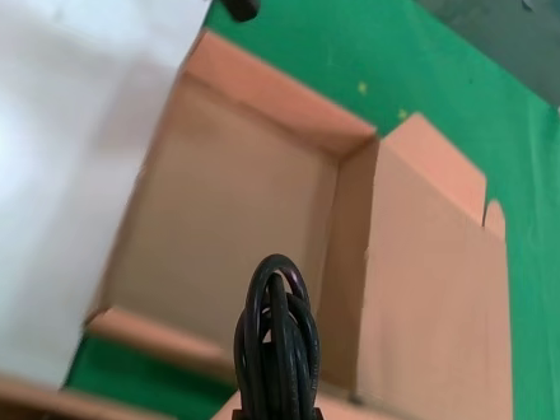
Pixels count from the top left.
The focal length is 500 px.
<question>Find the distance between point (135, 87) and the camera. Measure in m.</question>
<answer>That's 0.412 metres.</answer>
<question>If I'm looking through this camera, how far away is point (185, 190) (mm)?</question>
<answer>396 millimetres or so.</answer>
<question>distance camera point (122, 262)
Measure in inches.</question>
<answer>Somewhere near 13.5 inches.</answer>
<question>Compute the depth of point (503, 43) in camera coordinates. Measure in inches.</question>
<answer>Approximately 111.4 inches.</answer>
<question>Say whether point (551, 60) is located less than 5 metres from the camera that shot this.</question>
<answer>yep</answer>
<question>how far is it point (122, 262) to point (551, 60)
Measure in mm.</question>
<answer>Roughly 3297 millimetres in a straight line.</answer>
